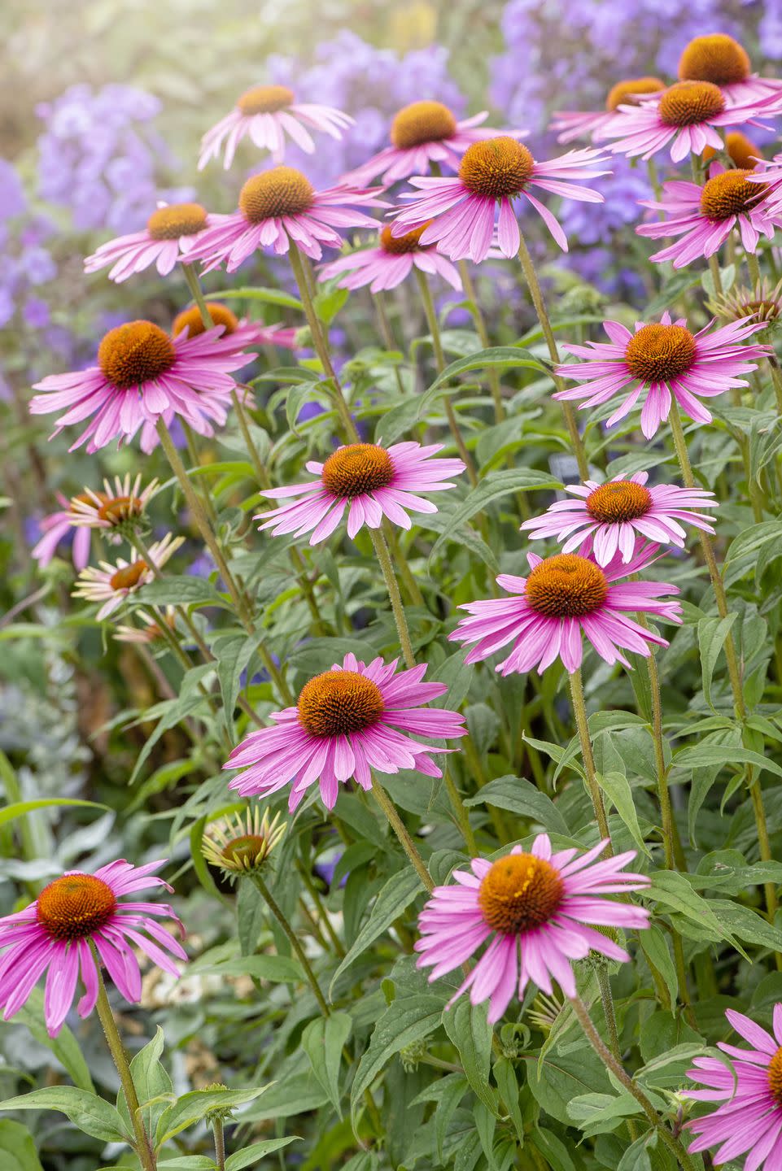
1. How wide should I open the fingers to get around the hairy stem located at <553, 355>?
roughly 0.5 cm
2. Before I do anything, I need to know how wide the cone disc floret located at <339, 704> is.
roughly 3.7 cm
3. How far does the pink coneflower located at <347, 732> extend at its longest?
roughly 10.1 cm
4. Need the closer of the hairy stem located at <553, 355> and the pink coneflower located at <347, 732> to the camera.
the pink coneflower
